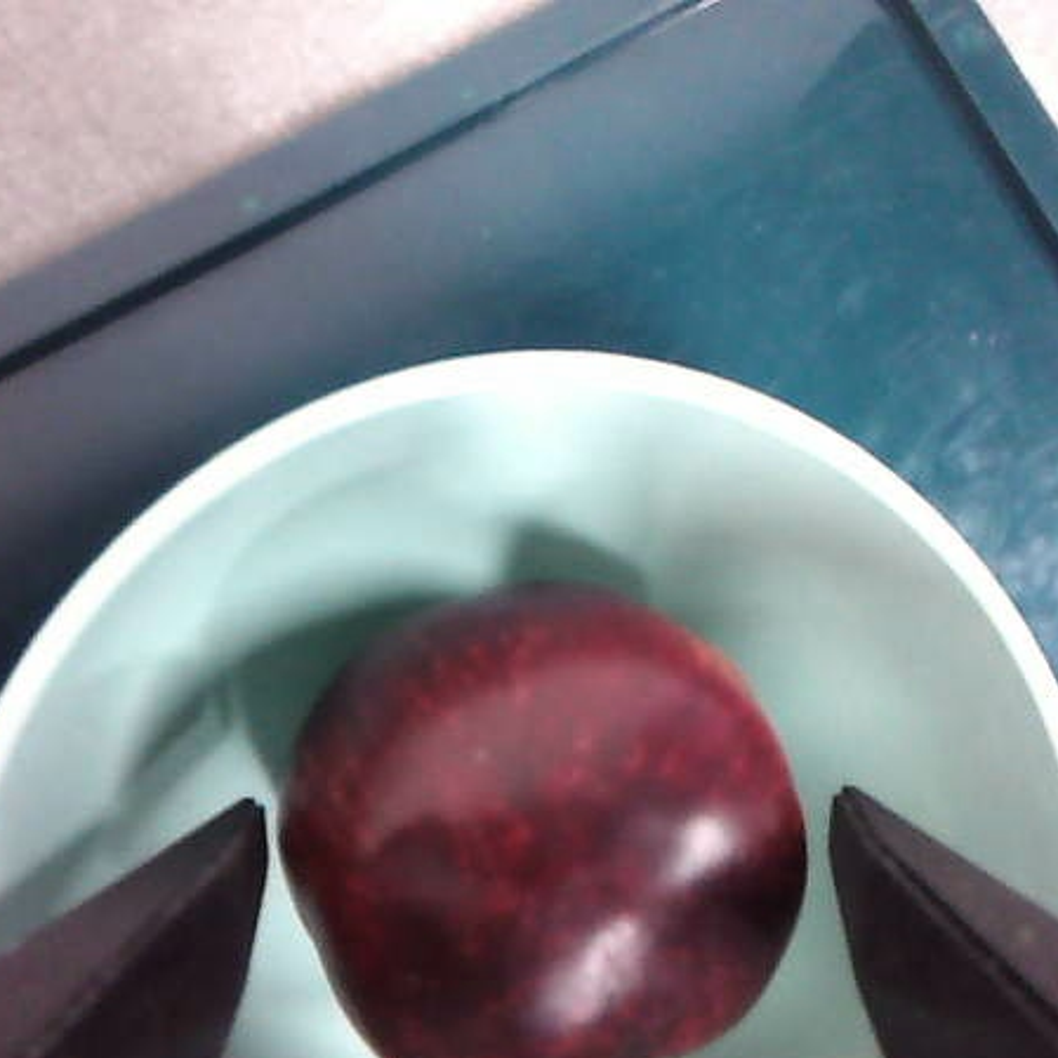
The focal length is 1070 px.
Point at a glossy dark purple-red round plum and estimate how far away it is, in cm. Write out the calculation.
Pixel: (547, 851)
Edges: (323, 960), (768, 723)
Size in the image = sqrt((768 - 323)^2 + (960 - 723)^2) = 504 px
Physical size ≈ 5.4 cm
Distance = focal length * physical size / size in the image = 1070 * 5.4 / 504 = 11.5 cm
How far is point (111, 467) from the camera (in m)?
0.16
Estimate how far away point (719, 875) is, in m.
0.11
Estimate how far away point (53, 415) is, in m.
0.16
